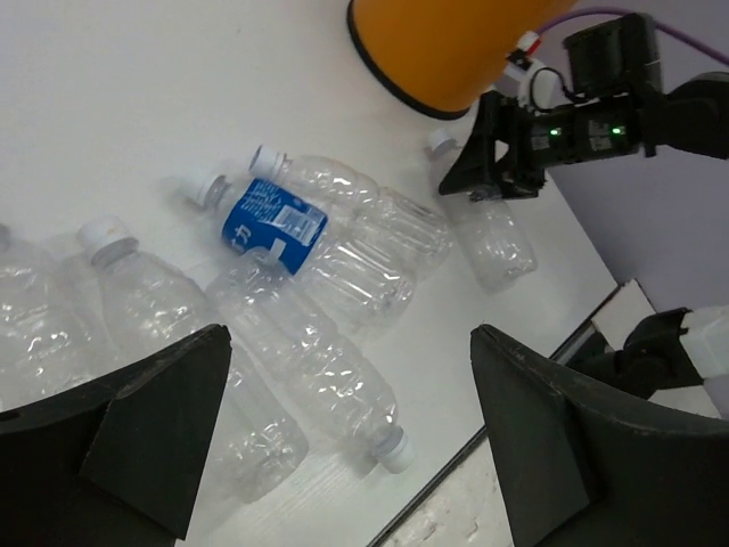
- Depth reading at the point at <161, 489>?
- approx. 0.099 meters
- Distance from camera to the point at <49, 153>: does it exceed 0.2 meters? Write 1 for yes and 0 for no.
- 1
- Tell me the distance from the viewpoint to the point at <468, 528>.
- approx. 0.404 meters
